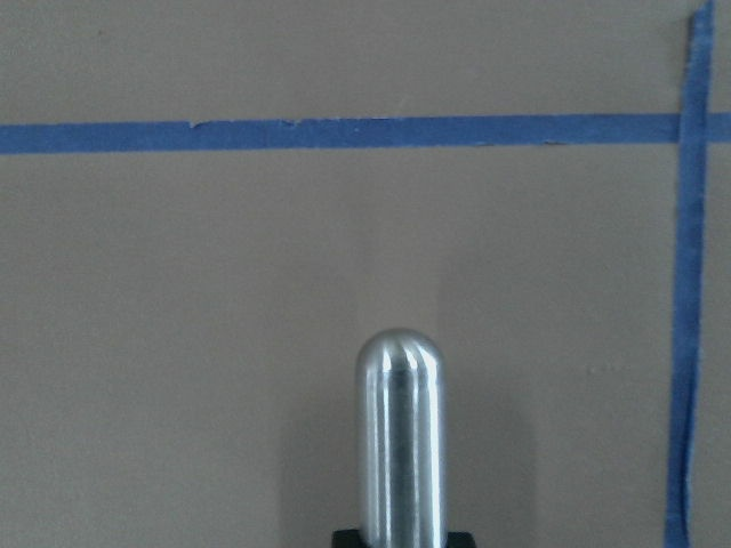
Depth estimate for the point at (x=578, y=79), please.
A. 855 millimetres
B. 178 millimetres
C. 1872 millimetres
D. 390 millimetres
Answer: B. 178 millimetres
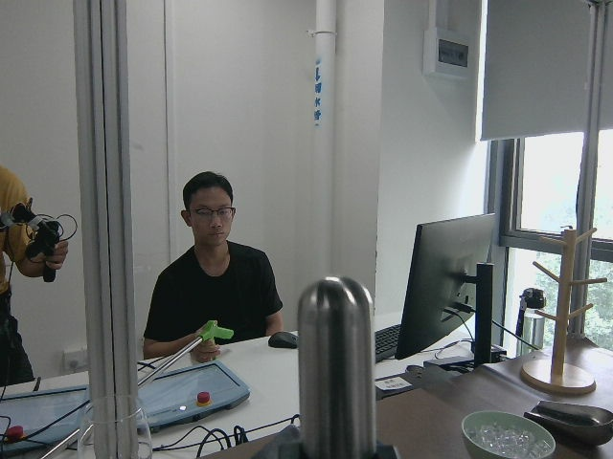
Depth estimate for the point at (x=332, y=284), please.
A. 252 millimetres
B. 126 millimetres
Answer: B. 126 millimetres
